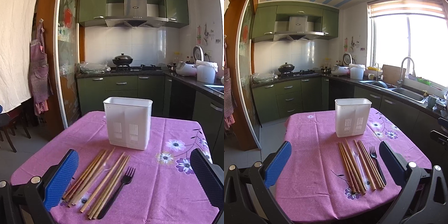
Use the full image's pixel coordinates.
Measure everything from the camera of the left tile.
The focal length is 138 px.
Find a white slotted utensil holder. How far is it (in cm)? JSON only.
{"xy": [128, 121], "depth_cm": 40.8}
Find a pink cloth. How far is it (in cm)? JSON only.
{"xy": [167, 200], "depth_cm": 26.1}
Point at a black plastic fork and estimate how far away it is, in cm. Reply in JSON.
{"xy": [119, 189], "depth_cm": 29.4}
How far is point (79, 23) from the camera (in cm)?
167.3
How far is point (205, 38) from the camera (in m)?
1.53
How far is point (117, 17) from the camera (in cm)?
158.6
